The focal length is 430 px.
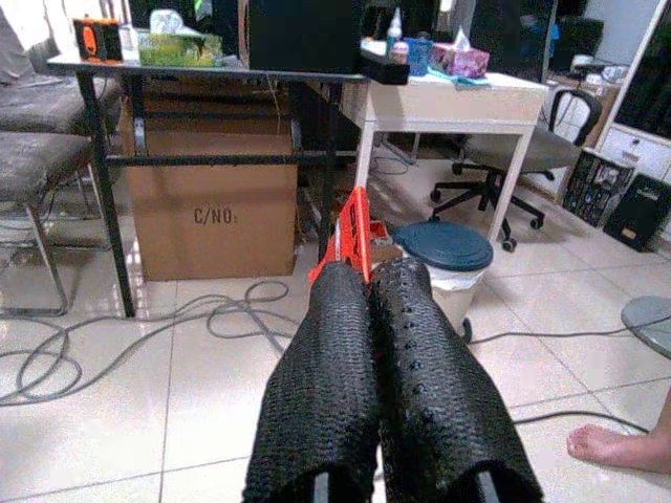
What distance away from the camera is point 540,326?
53.88 inches

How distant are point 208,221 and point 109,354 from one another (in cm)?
46.0

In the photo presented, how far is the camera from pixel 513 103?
121.8cm

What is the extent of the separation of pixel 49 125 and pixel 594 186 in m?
2.317

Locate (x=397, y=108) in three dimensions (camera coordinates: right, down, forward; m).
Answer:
(0.167, -0.370, 1.134)

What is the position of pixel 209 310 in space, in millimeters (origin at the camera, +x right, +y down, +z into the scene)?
(-386, 195, 1298)

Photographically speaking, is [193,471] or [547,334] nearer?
[193,471]

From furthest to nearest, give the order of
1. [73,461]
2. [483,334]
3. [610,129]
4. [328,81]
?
[610,129] > [483,334] > [328,81] > [73,461]

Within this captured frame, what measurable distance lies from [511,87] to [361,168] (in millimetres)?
479

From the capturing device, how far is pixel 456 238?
1.186 m

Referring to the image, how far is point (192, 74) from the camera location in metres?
0.965

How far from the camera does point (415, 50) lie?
44.57 inches

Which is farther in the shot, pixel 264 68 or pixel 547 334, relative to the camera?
pixel 547 334

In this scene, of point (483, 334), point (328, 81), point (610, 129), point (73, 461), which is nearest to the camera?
point (73, 461)

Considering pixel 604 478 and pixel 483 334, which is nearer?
pixel 604 478

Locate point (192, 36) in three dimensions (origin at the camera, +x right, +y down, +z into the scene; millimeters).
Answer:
(-317, -468, 940)

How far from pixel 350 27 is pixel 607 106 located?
163.9cm

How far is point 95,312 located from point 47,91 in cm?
107.7

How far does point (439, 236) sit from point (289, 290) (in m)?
0.531

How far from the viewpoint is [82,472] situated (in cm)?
86.8

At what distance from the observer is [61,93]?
1725 millimetres

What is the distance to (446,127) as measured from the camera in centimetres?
120.6

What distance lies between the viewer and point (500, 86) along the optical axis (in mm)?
1178
